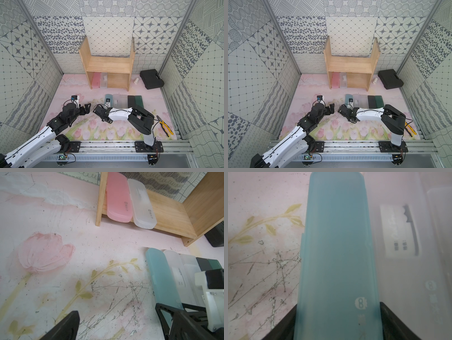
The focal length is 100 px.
Input: With a tolerance of 43 mm, is the gripper pointed at the frosted case seen at x=142, y=206?
a) No b) Yes
Output: a
Input: With a tolerance of 40 mm, is the gripper pointed at the pink case seen at x=118, y=201?
a) No b) Yes
Output: a
Input: In the approach direction, what's the distance between the fingertips and the frosted case seen at x=142, y=206?
a) 622 mm b) 302 mm
Output: b
Input: Would a 100 mm advance of the TCP along its approach vector fall short of the pink case seen at x=118, y=201?
a) Yes b) No
Output: a
